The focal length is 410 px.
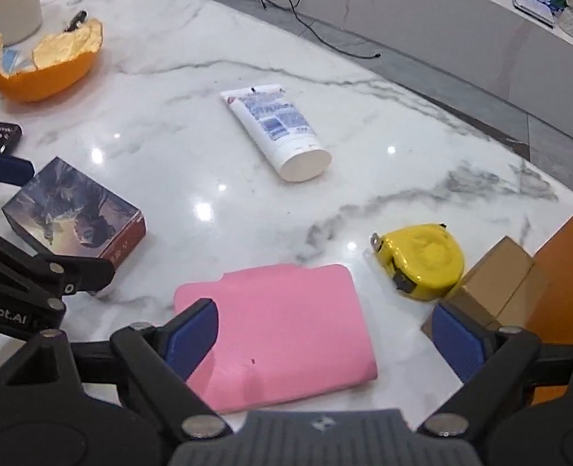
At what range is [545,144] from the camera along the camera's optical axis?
1.08m

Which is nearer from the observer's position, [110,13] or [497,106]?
[110,13]

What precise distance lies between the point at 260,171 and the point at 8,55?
0.33m

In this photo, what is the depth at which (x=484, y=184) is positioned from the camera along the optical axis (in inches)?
13.17

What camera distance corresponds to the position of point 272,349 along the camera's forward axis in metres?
0.21

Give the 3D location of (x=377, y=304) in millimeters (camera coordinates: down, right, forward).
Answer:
(46, 57, 255)

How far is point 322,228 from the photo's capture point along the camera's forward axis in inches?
11.10

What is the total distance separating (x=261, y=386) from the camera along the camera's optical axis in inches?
7.90

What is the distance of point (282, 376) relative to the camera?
0.20m

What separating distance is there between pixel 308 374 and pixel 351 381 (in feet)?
0.08

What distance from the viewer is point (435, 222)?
30.1 cm

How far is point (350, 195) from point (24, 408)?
0.27m

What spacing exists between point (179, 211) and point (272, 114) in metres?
0.10

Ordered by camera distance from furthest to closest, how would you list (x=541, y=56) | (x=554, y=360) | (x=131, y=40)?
1. (x=541, y=56)
2. (x=131, y=40)
3. (x=554, y=360)

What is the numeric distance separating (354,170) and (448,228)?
87 millimetres

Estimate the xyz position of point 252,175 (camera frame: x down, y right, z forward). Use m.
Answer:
(-0.041, -0.025, 0.299)

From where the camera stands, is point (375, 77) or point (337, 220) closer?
point (337, 220)

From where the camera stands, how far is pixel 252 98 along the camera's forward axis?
332mm

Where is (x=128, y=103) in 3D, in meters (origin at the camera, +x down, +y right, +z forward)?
(-0.109, -0.138, 0.326)

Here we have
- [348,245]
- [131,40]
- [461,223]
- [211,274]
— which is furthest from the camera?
[131,40]

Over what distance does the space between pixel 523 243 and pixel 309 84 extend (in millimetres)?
243

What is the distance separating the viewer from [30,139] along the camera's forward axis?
0.29 metres

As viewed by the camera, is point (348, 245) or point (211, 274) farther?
point (348, 245)
